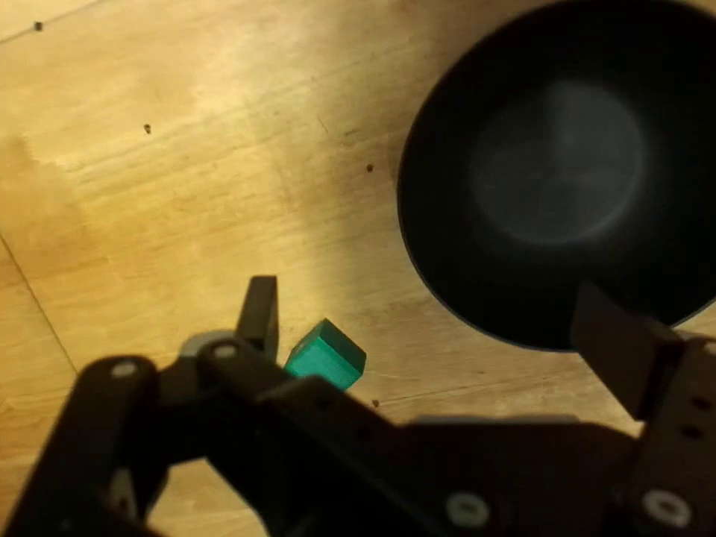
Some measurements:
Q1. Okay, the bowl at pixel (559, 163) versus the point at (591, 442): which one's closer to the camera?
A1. point at (591, 442)

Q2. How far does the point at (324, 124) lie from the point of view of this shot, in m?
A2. 0.37

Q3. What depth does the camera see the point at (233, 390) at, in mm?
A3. 101

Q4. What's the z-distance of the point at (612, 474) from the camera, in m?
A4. 0.08

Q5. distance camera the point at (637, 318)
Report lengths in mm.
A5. 135

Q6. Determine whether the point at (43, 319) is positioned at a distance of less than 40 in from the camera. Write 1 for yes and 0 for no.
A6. 1

